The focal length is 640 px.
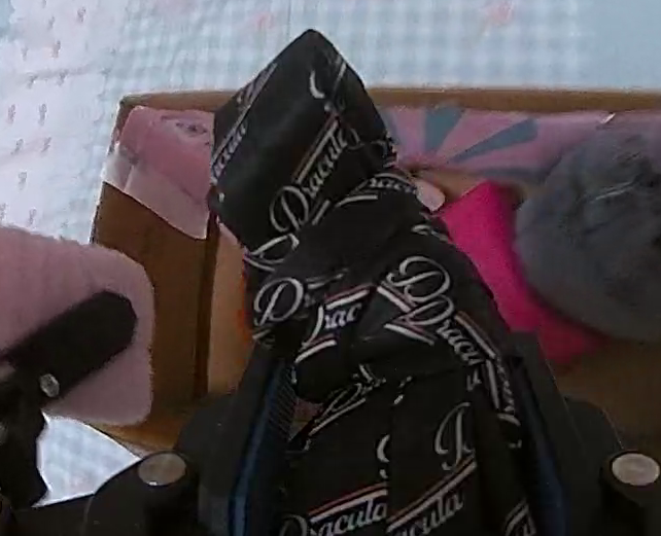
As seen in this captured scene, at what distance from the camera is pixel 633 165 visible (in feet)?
0.755

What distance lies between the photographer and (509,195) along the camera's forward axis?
29.3 cm

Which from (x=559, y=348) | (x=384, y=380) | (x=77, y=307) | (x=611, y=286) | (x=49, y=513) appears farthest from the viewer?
(x=559, y=348)

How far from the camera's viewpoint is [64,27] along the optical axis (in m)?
0.494

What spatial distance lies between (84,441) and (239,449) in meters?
0.370

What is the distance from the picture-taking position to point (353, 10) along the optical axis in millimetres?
378

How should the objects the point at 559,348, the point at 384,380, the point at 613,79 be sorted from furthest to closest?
1. the point at 613,79
2. the point at 559,348
3. the point at 384,380

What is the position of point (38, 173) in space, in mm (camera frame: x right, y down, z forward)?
(-241, -70, 476)

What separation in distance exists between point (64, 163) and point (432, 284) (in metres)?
0.431

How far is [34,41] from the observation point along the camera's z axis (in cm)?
50.9

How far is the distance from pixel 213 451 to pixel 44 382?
0.161 feet

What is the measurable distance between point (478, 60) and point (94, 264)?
26.8 cm

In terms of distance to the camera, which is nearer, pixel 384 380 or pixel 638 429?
pixel 384 380

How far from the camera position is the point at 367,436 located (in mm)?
100

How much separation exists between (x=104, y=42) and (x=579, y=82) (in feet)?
1.196

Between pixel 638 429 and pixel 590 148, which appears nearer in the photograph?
pixel 590 148

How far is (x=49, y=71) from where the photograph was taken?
49.1 cm

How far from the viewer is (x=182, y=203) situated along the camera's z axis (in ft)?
1.158

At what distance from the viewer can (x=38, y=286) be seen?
0.136 meters

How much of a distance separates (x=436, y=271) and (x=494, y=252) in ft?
0.596

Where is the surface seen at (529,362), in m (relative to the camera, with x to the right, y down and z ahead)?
(0.034, 0.017, 0.105)

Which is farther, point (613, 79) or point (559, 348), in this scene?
point (613, 79)

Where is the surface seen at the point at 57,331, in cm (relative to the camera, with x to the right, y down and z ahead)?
(-5.8, 1.5, 12.6)
